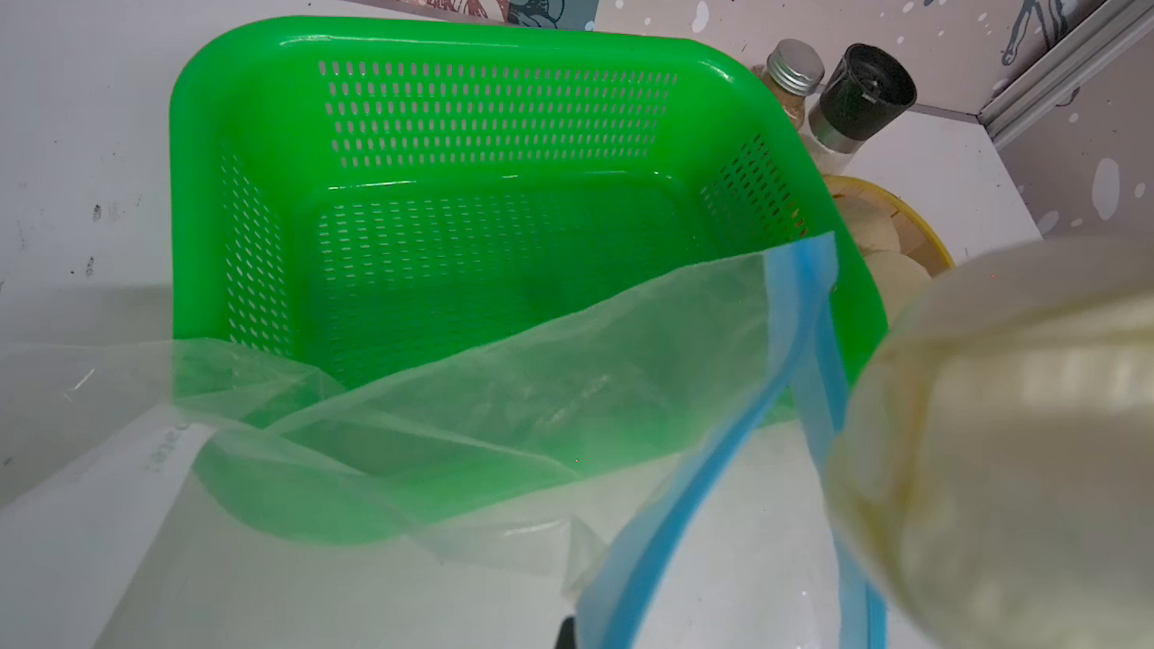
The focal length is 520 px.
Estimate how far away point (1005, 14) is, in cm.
61.5
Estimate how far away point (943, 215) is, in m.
0.566
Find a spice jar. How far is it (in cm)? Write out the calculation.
Location: (789, 75)
Opposite edges: (775, 95), (821, 61)
Size in pixels = √((821 − 775)² + (95 − 61)²) = 57 px
True size ≈ 4.2 cm
Distance from the camera = focal length × true size / size in pixels = 520 × 4.2 / 57 = 38.3 cm
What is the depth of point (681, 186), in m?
0.450
